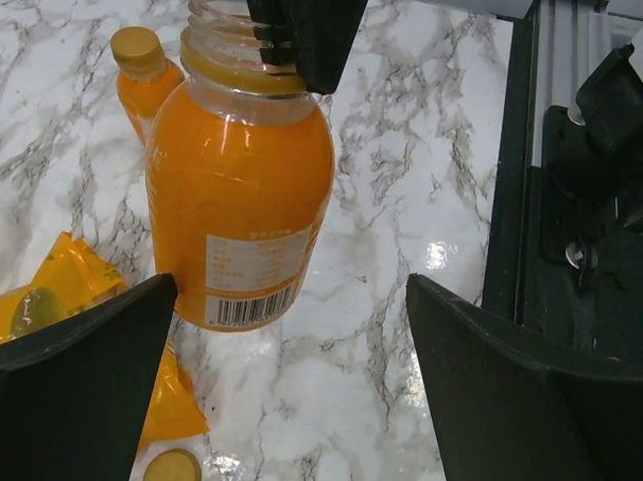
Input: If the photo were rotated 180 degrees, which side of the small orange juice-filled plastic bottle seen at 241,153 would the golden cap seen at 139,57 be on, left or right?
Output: right
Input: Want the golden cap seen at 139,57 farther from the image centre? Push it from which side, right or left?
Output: right
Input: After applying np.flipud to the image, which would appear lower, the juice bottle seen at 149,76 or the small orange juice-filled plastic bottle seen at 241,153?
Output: the juice bottle
